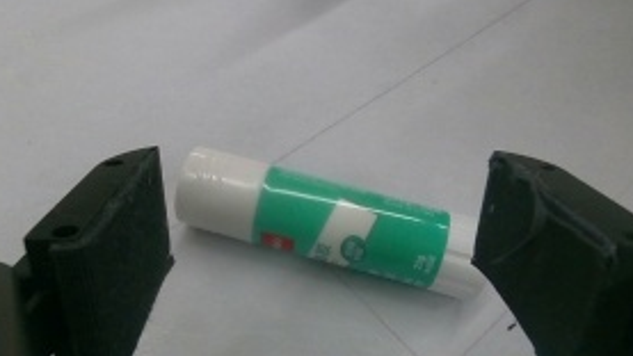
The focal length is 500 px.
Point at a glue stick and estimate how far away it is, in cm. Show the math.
Position in the image: (391, 238)
Edge pixels: (323, 259), (343, 186)
Size in pixels = √((343 − 323)² + (259 − 186)²) = 76 px
True size ≈ 2.3 cm
Distance from the camera = focal length × true size ÷ size in pixels = 500 × 2.3 ÷ 76 = 15.1 cm
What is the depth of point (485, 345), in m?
0.153
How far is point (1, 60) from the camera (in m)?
0.202
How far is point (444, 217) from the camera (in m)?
0.146
